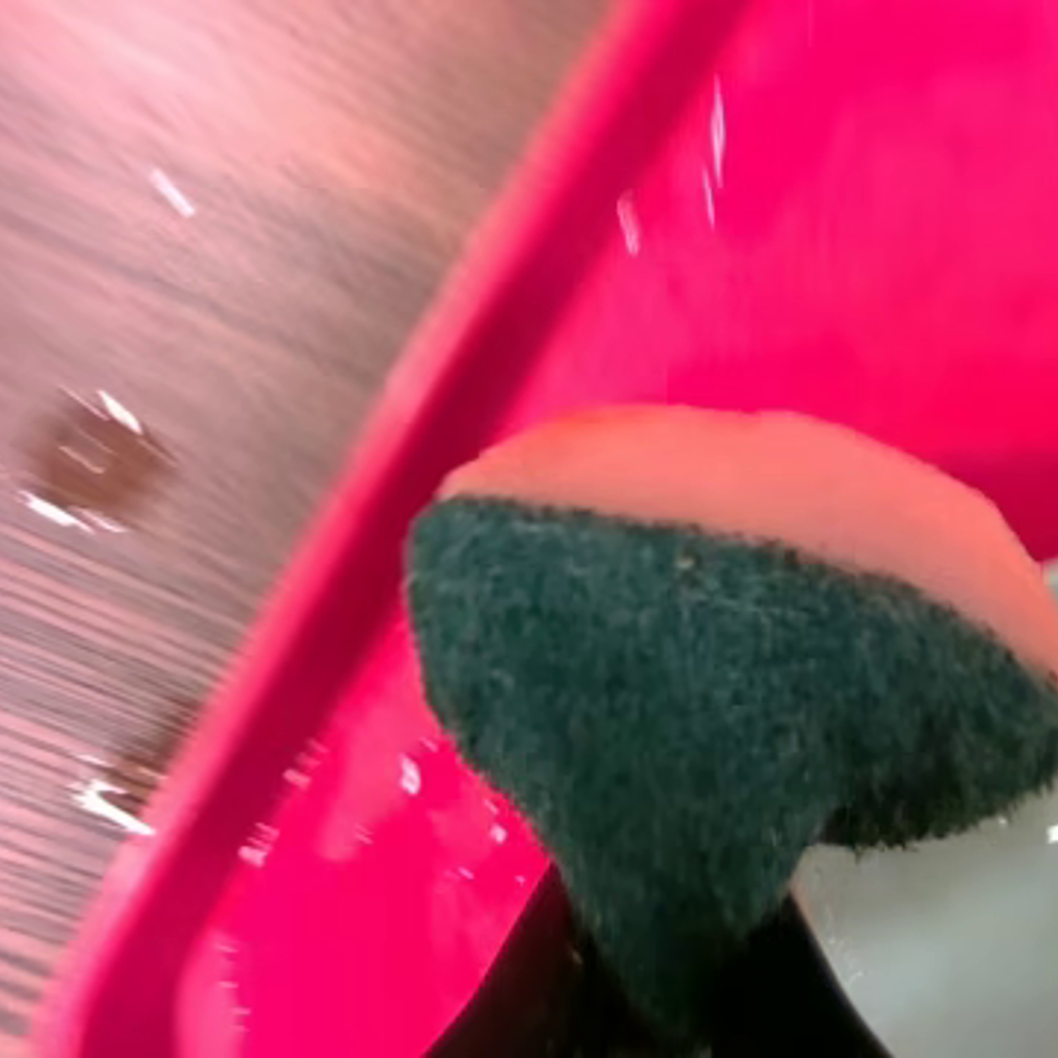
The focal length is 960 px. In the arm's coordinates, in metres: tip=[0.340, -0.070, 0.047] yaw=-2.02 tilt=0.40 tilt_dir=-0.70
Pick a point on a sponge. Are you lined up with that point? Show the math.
Sponge: pixel (727, 677)
Where the gripper would land: (660, 869)
Offset right in the picture ~ 0.002 m
Offset up in the picture ~ 0.025 m
Picture right, in the arm's axes = (cos(yaw), sin(yaw)) = (cos(-2.02), sin(-2.02)) = (-0.434, -0.901)
Picture up, in the arm's axes = (-sin(yaw), cos(yaw)) = (0.901, -0.434)
Move = offset right * picture right + offset up * picture up = 0.002 * (-0.434, -0.901) + 0.025 * (0.901, -0.434) = (0.022, -0.013) m
Target = tip + move = (0.340, -0.070) + (0.022, -0.013) = (0.362, -0.083) m
Length of the move = sqrt(0.022**2 + (-0.013)**2) = 0.026 m
Lined up (within 0.02 m)? 0.026 >= 0.02, so no
